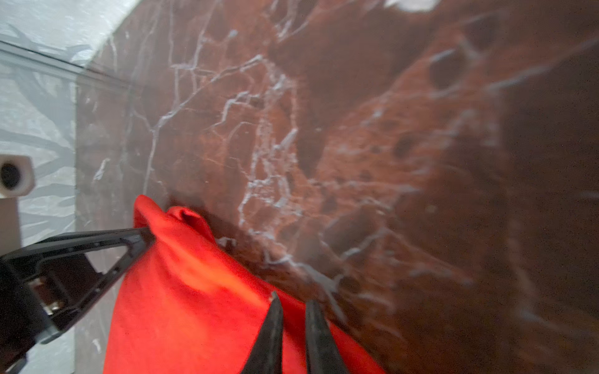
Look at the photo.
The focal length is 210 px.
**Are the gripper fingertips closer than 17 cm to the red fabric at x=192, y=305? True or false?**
True

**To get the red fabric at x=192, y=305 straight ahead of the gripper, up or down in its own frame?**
Down

